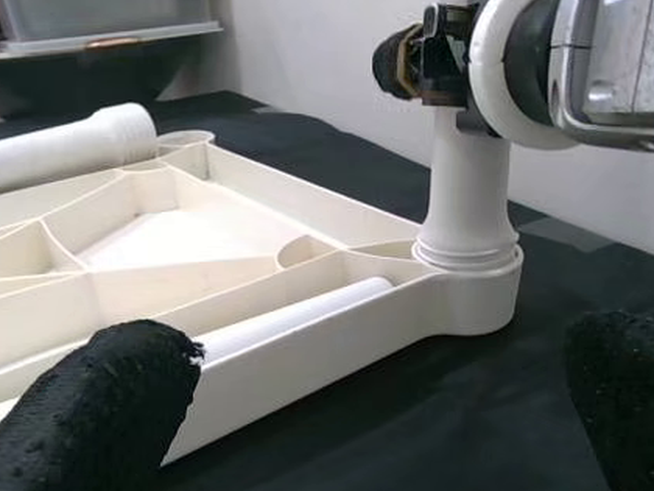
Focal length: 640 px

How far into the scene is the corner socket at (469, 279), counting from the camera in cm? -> About 30.0 cm from the camera.
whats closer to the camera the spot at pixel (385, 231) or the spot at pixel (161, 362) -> That would be the spot at pixel (161, 362).
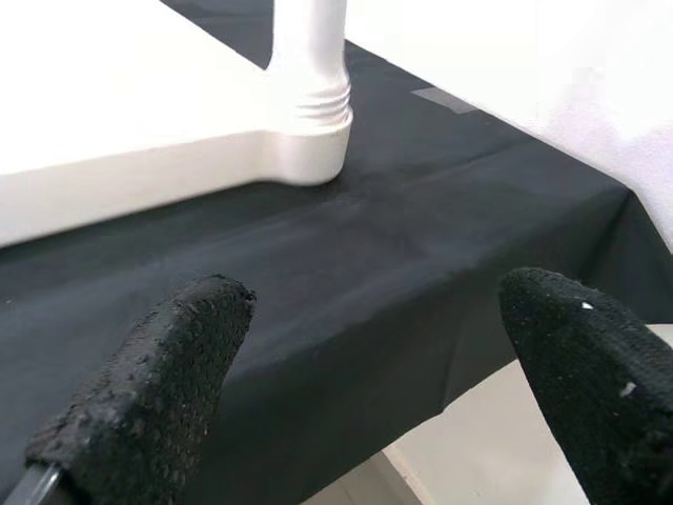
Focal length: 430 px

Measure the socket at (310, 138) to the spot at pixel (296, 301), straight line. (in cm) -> Best guess: 11.6 cm.
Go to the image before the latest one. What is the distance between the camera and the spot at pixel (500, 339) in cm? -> Maybe 30.7 cm.
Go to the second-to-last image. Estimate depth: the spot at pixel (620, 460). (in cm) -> Approximately 8.3 cm.
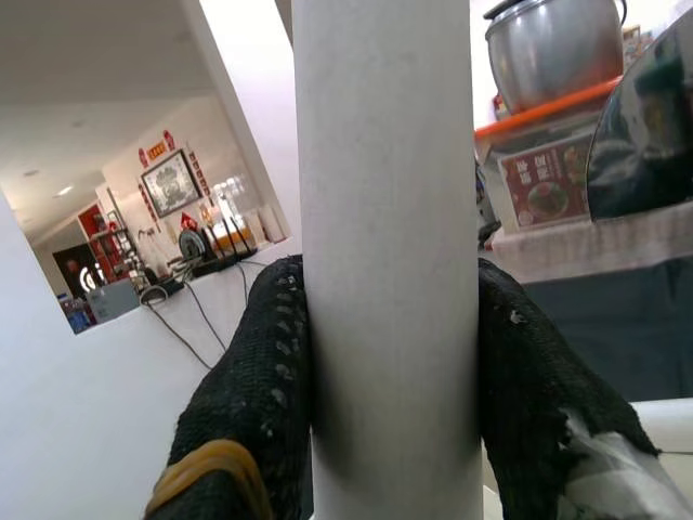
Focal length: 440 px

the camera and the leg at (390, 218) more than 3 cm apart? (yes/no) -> yes
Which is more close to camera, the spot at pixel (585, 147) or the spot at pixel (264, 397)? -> the spot at pixel (264, 397)
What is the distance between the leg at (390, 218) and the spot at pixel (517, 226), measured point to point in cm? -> I'd say 101.0 cm.
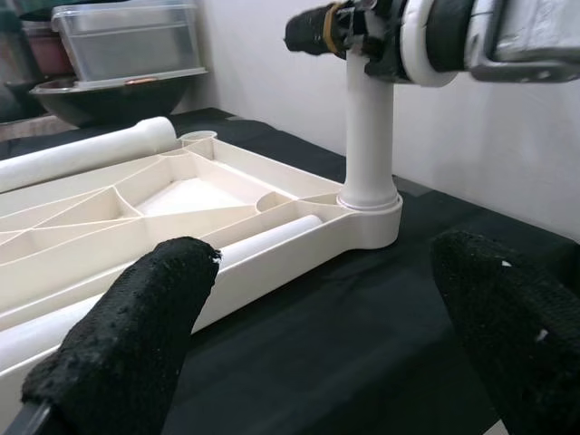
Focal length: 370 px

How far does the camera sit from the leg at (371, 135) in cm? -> The leg at (371, 135) sits about 28.5 cm away.
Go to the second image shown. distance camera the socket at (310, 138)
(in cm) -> Approximately 27.8 cm.
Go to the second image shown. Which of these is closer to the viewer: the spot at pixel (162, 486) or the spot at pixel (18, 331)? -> The spot at pixel (162, 486) is nearer the lens.
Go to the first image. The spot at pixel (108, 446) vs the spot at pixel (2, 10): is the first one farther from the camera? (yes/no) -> no
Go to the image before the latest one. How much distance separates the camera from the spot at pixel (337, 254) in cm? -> Approximately 7.2 cm.
